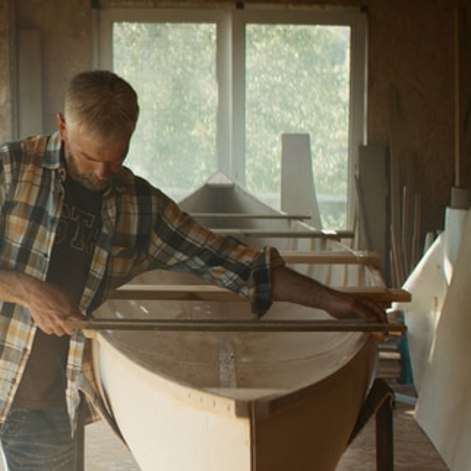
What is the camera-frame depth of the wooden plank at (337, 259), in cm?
440.2
